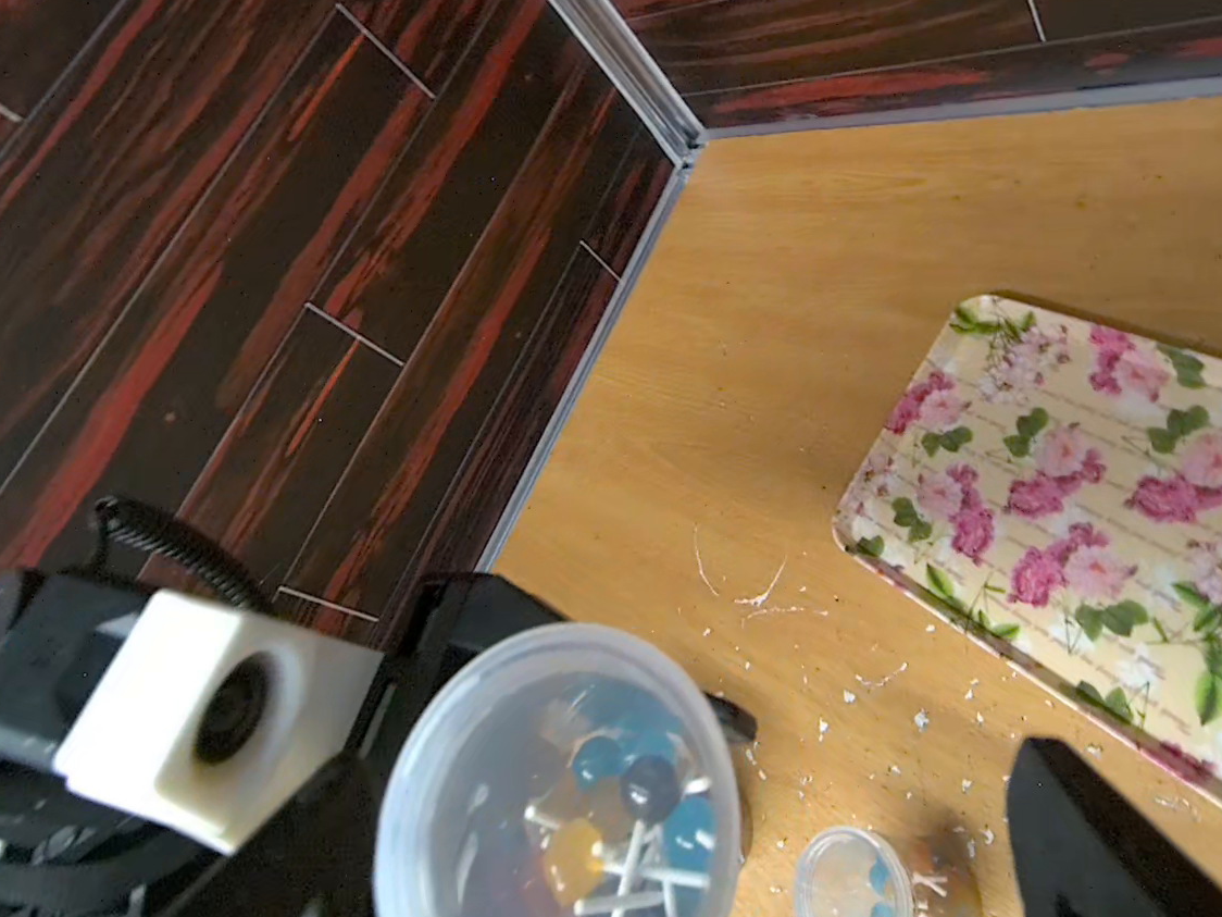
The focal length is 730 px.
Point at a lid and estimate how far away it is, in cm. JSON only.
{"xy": [851, 881], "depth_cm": 33.8}
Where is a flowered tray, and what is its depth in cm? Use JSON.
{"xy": [1177, 523], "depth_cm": 42.3}
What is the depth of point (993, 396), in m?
0.526
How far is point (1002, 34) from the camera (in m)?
0.612
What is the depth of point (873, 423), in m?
0.577
